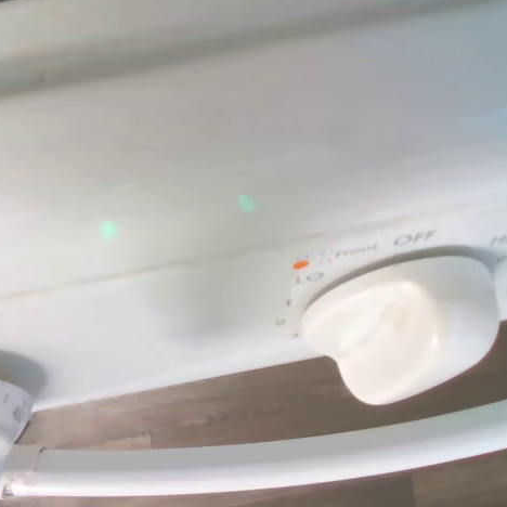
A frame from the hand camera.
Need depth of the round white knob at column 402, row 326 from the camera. 6.0 in from the camera.
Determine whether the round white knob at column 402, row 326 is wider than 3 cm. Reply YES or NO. YES.
